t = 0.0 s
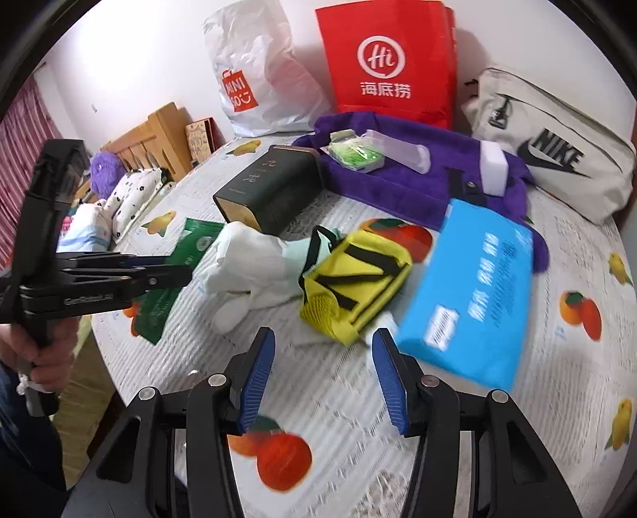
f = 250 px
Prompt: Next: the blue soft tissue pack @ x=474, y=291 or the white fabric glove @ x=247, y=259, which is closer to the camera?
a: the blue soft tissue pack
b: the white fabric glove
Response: a

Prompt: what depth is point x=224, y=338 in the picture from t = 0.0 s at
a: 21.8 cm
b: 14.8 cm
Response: a

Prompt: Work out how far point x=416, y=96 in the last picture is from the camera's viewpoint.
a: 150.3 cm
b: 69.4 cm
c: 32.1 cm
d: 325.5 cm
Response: c

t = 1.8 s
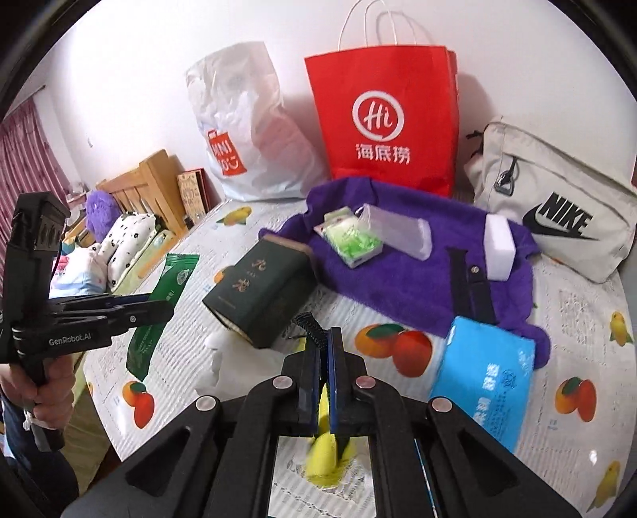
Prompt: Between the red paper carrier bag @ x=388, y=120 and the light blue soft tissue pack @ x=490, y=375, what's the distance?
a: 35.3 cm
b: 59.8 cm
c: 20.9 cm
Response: a

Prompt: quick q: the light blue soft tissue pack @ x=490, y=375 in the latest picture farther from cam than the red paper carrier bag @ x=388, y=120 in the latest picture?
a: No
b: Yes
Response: a

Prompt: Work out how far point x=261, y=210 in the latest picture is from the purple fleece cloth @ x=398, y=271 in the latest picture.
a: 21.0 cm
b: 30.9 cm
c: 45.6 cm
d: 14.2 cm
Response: b

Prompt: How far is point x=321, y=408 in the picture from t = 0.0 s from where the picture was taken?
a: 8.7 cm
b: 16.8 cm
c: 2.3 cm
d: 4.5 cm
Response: b

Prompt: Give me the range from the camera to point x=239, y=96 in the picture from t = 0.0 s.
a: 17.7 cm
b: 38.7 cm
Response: b

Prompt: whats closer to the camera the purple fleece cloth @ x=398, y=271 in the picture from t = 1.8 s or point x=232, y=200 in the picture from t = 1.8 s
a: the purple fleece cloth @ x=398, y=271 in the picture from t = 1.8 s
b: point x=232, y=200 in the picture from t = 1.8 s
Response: a

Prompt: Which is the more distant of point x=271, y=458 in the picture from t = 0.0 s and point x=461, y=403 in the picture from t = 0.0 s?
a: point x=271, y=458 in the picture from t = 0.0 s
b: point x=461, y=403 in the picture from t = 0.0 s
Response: a

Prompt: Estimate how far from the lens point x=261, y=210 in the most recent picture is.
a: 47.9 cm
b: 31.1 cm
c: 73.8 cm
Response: a

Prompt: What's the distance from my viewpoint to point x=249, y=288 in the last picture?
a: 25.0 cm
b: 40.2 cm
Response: a

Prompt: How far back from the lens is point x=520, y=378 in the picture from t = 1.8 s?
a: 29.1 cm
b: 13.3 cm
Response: b

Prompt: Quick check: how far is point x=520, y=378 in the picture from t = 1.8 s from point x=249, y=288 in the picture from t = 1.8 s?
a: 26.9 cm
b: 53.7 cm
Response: a

